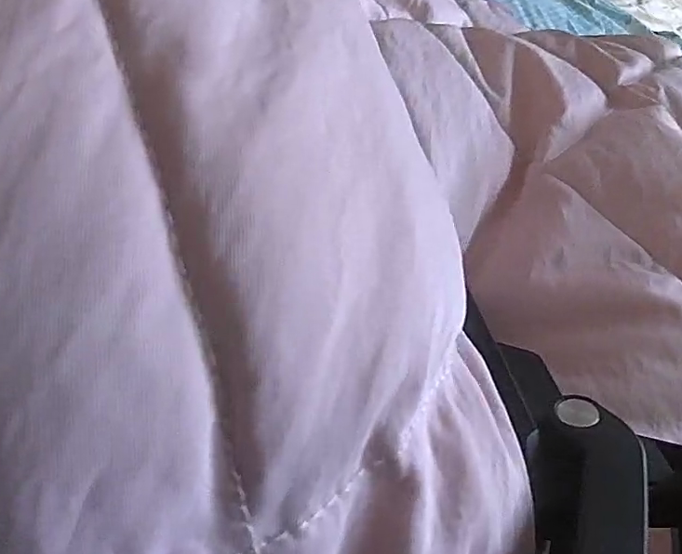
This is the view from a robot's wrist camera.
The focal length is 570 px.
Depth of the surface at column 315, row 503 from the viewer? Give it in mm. It's roughly 63mm from the lens.
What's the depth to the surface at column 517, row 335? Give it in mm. It's roughly 116mm from the lens.
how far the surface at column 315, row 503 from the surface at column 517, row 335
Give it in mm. Estimated: 67mm.
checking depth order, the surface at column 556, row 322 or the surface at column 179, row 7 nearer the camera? I'd say the surface at column 179, row 7.
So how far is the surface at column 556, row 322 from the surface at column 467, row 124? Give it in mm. Straight line: 53mm.
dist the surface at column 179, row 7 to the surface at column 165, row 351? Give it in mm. 46mm
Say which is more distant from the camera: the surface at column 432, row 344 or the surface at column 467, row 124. The more distant is the surface at column 467, row 124.
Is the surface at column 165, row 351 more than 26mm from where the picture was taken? Yes.
